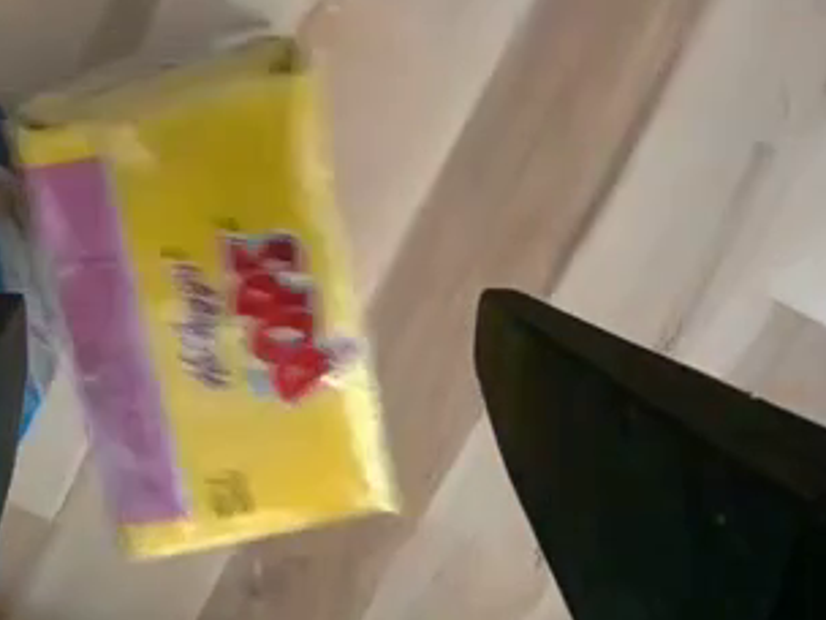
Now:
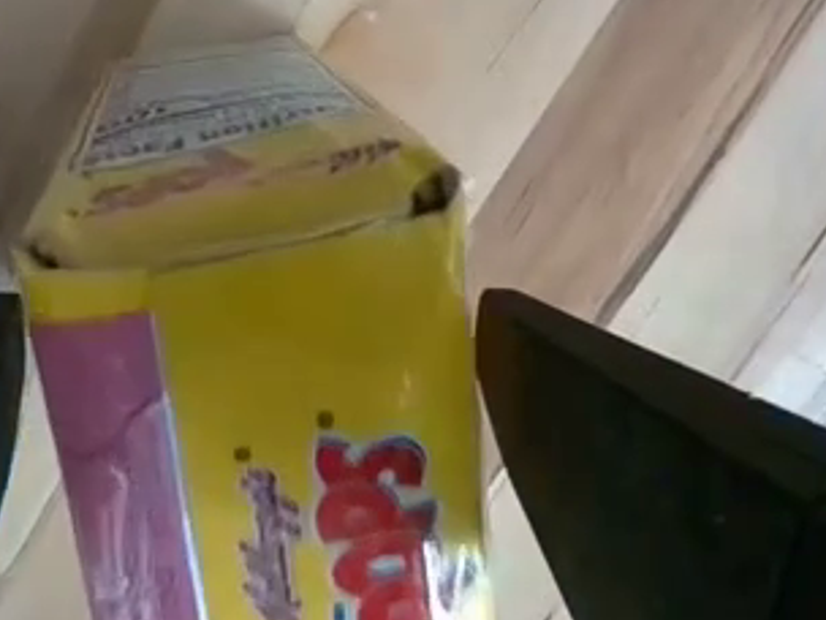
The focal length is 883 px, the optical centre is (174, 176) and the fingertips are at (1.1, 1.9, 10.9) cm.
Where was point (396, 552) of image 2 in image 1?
[289, 326]
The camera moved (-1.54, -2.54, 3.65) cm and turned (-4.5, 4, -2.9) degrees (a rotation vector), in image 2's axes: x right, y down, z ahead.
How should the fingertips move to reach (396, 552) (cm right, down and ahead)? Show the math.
Same point in image 1: (289, 326)
Lens distortion: small
Without the rotation = (289, 326) rotated by (4.5, -4, 2.9) degrees = (220, 259)
Shift in y = 259 - 552 = -293 px
Pixels from centre = 259 - 176 = 83 px
Depth = (focal length · move down - pixels from centre · move ahead) / shift = (883 · (-2.54) - 83 · 3.65) / (-293) = (-2242.82 - 302.95) / (-293) = -2545.77 / (-293) = 8.7 cm
Right of the camera = (x - centre x) · depth / focal length = (396 - 174) · 8.7 / 883 = 2.2 cm
Down from the camera = (y - centre y) · depth / focal length = (552 - 176) · 8.7 / 883 = 3.7 cm
From the fingertips = (right, down, depth) - fingertips = (2.2, 3.7, 8.7) - (1.1, 1.9, 10.9) = (1.1, 1.8, -2.2) cm
Between the fingers? maybe
